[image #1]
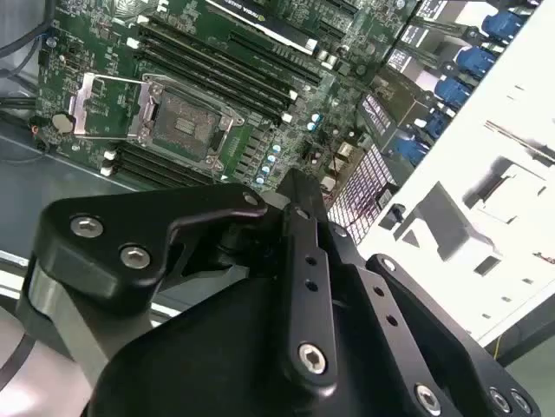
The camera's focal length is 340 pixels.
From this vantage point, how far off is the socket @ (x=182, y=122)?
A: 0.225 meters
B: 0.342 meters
B: 0.342 meters
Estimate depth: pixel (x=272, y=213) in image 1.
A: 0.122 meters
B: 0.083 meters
A: 0.122 meters
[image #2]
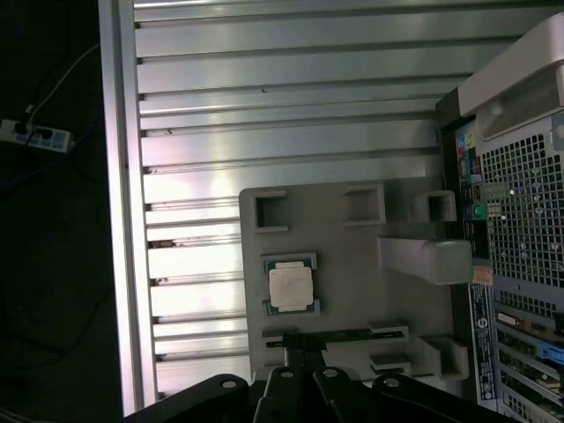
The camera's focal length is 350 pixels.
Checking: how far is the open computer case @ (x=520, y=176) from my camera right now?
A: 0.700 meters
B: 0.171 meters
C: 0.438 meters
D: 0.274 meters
D: 0.274 meters
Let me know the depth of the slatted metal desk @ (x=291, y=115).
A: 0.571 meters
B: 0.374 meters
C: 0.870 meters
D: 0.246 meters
B: 0.374 meters
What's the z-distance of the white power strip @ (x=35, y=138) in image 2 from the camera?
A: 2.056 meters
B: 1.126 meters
B: 1.126 meters
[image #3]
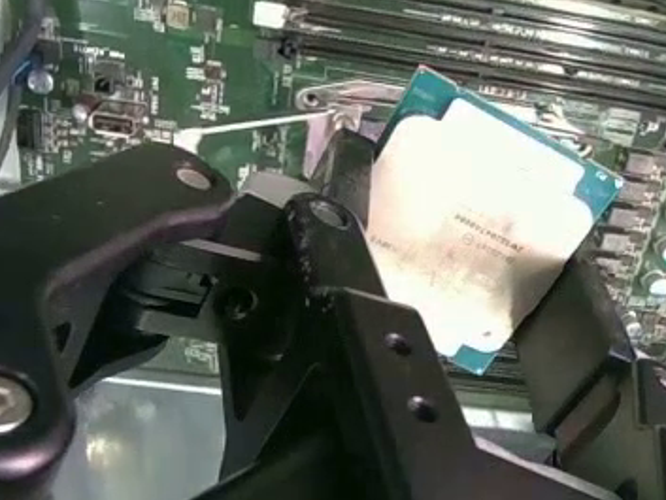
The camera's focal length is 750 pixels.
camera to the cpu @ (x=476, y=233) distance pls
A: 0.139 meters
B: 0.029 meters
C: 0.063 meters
A: 0.139 meters
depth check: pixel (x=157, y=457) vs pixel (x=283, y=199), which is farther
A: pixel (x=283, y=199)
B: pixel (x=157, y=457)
B: pixel (x=157, y=457)
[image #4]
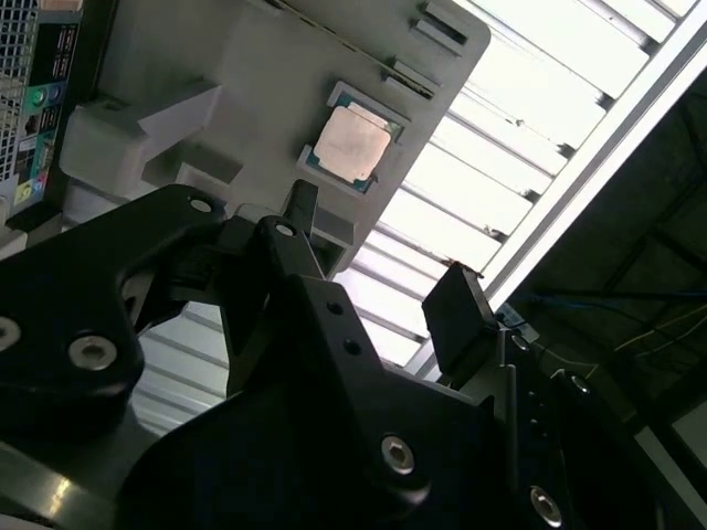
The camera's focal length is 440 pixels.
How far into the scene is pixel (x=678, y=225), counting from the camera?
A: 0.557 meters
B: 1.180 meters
B: 1.180 meters
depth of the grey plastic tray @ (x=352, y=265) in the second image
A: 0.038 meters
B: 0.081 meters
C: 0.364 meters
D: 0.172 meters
C: 0.364 meters
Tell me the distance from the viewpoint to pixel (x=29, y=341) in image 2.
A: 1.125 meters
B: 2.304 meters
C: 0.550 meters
A: 1.125 meters
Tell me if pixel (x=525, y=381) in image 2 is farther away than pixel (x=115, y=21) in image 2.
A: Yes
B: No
B: No
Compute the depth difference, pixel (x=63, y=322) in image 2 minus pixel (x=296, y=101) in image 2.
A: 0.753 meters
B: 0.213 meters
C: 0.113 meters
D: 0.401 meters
A: 0.753 meters
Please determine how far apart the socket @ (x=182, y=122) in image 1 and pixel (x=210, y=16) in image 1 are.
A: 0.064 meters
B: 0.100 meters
B: 0.100 meters
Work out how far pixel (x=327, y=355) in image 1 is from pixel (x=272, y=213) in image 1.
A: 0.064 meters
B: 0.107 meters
A: 0.064 meters
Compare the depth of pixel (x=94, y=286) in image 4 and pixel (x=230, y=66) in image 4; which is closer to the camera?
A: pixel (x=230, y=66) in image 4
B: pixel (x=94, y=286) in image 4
B: pixel (x=94, y=286) in image 4
